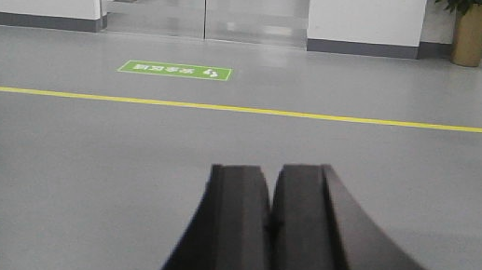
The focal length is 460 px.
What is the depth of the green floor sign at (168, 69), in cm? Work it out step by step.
Physical span ≈ 74.6 cm
Edge pixels: (121, 66), (230, 74)
Span in pixels = √((230 − 121)² + (74 − 66)²) = 109 px
Depth = focal length × physical span / span in pixels = 460 × 74.6 / 109 = 314.8 cm
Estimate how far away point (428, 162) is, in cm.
215.2
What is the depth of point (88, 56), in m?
3.339
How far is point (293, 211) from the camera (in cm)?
10.0
